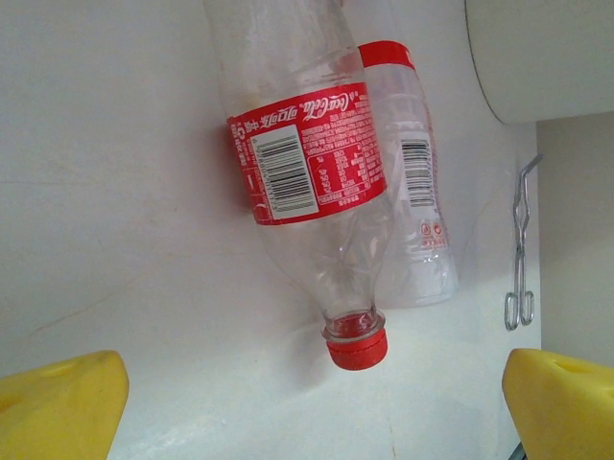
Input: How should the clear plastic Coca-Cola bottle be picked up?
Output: Grip gently around its middle to avoid crushing it.
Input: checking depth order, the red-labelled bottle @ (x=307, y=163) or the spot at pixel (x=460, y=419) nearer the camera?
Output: The red-labelled bottle @ (x=307, y=163) sits closer.
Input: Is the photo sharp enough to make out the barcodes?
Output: Yes, the image is fairly clear and the barcode stripes can be made out.
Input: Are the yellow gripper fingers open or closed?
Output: The gripper is open, with its yellow fingers spread wide apart.
